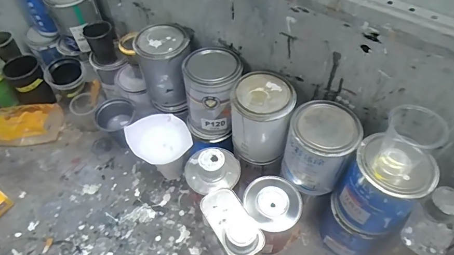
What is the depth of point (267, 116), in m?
0.559
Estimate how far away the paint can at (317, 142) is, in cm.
56.2
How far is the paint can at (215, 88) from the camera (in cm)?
64.6
